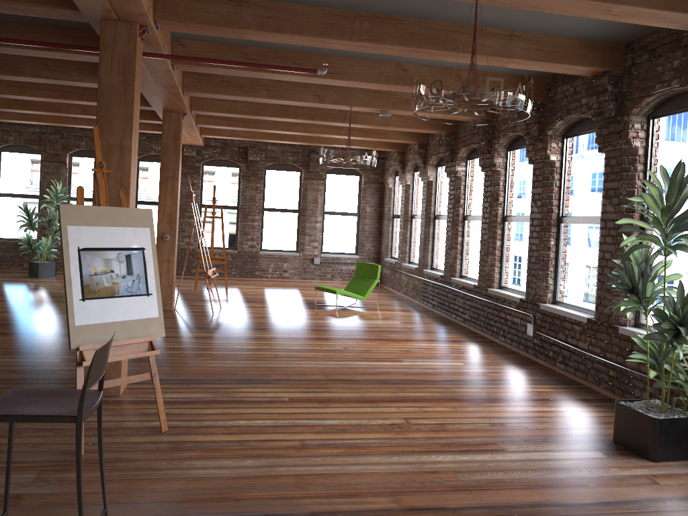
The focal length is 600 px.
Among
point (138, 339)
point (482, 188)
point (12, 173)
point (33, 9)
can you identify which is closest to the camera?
point (138, 339)

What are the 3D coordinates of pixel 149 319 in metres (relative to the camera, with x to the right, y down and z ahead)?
(-1.39, 0.64, 4.25)

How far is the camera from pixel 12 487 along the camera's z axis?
3.26 metres

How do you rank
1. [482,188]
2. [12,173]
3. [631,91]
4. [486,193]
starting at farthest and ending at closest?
[12,173]
[482,188]
[486,193]
[631,91]

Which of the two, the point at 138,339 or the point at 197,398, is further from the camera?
the point at 197,398

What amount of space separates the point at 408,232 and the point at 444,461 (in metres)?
9.06

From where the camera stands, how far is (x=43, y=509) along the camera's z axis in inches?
120

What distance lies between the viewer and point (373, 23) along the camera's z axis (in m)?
5.24

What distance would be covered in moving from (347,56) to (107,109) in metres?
2.85

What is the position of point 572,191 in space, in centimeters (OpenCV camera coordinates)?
(265, -45, 689)

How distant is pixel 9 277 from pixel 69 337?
392 inches

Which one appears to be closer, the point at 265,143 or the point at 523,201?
the point at 523,201

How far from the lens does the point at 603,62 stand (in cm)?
566

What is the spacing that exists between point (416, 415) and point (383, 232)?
9.88m

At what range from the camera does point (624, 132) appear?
223 inches

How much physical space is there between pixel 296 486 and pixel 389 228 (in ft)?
36.3

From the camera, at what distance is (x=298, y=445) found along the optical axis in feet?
13.4

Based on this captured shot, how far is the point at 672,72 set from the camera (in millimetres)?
5071

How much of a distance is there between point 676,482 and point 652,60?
3529mm

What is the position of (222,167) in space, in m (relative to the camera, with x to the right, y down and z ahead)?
(-2.90, -1.50, 14.25)

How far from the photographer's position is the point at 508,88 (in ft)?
12.0

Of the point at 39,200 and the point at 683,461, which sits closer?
the point at 683,461

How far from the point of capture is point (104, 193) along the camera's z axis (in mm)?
4219
